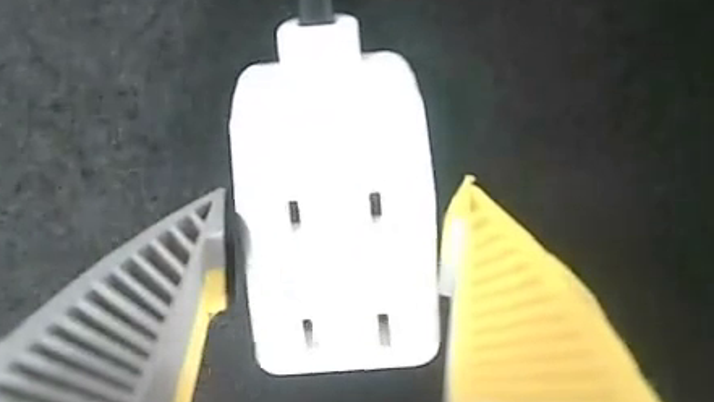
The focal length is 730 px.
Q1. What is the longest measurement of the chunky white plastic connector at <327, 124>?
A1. That's around 5.2 centimeters.

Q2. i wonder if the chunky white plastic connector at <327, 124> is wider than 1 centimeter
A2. Yes.

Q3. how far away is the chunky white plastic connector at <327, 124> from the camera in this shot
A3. Approximately 10.5 centimeters.

